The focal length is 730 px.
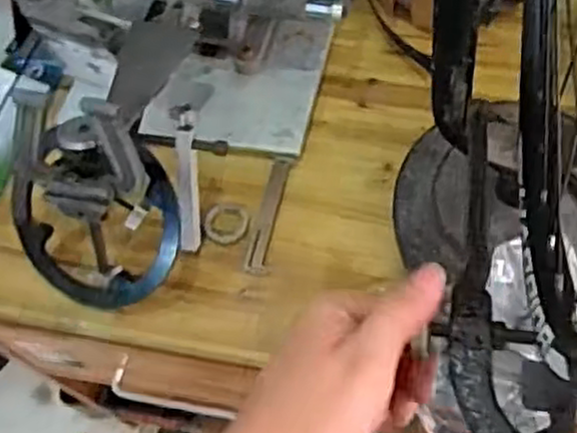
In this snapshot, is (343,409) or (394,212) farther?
(394,212)

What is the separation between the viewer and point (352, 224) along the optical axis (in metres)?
0.785

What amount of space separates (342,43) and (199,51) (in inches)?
6.66

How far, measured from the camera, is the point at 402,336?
1.082ft

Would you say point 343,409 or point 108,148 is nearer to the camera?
point 343,409

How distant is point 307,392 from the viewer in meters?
0.331

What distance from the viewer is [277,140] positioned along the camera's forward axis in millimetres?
834

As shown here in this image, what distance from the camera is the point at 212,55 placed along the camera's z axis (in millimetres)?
886

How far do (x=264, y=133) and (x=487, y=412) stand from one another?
556 mm

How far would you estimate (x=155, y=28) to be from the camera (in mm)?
812

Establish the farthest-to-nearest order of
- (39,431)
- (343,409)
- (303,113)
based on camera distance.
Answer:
(39,431)
(303,113)
(343,409)

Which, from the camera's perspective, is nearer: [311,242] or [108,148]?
[108,148]

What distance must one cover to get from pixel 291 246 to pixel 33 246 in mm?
250

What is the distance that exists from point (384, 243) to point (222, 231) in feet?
0.557

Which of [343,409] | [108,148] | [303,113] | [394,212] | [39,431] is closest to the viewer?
[343,409]

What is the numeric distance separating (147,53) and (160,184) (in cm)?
16.9

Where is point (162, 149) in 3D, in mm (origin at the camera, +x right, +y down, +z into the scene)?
(-115, -64, 714)

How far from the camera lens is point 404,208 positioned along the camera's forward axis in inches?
29.14

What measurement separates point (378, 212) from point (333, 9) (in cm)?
22.2

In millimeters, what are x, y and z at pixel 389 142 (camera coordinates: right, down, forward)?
(116, -84, 831)

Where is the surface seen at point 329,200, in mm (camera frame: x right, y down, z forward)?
(46, -17, 803)

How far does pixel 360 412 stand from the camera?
0.325m

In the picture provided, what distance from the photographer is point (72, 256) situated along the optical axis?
0.827 m
